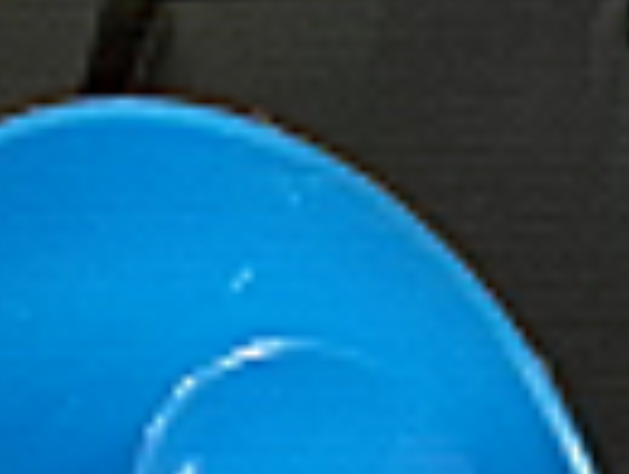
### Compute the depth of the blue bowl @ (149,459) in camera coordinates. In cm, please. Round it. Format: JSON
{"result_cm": 20}

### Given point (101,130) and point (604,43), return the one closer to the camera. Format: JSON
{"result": "point (101,130)"}

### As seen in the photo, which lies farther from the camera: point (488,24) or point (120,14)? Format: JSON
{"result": "point (120,14)"}

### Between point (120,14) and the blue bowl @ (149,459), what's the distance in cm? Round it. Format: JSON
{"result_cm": 45}

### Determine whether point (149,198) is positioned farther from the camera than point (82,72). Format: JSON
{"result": false}

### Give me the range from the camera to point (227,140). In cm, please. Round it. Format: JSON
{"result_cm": 15}

